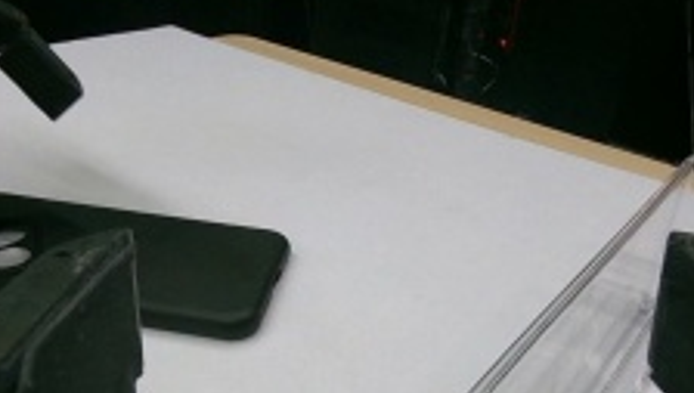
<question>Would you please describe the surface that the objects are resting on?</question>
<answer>They are resting on a white tabletop with a light tan, wood-coloured edge.</answer>
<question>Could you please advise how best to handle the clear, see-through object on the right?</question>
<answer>Grip it gently to avoid scratches or cracks.</answer>
<question>Compare the depth of the spot at pixel 416,363 and the spot at pixel 351,156. Which is farther?</question>
<answer>the spot at pixel 351,156</answer>
<question>What is the distance between the camera and the spot at pixel 202,270? (Unit: centimetres)</question>
<answer>29.7 cm</answer>
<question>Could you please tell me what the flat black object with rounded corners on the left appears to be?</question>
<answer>It appears to be a smartphone in a black case, or the case itself.</answer>
<question>Estimate the camera's range to the black case at 150,261. (Unit: centimetres)</question>
<answer>30.1 cm</answer>
